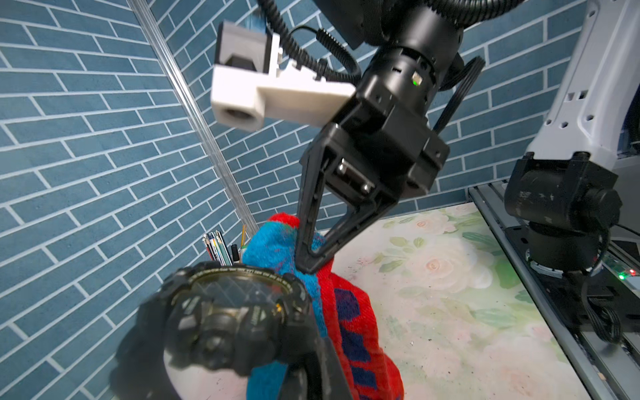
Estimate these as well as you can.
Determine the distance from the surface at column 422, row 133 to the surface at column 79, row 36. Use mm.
~803 millimetres.

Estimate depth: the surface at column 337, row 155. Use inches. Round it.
~5 inches.

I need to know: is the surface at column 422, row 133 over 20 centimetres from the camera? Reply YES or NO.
NO.

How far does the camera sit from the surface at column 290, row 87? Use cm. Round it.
~13 centimetres.

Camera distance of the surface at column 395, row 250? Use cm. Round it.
~49 centimetres.

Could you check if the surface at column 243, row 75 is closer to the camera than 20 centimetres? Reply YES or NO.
YES.

